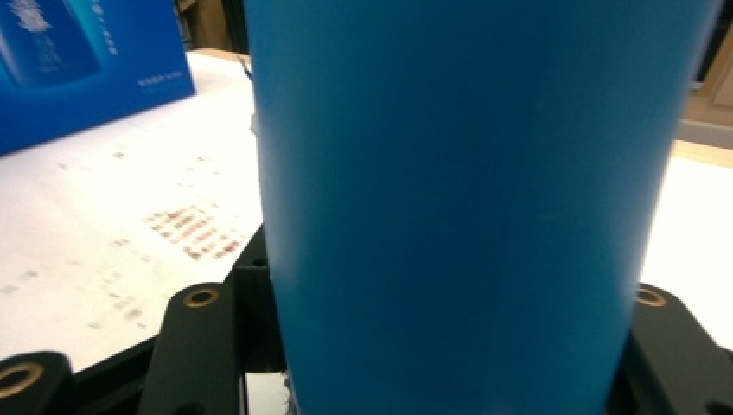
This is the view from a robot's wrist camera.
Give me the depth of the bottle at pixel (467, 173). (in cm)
4.0 cm
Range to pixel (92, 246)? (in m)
0.220 m
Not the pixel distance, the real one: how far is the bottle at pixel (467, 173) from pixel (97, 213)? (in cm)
28.0 cm
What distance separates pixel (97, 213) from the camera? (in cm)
24.7 cm
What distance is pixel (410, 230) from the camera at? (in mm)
44 mm
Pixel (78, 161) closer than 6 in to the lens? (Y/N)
N
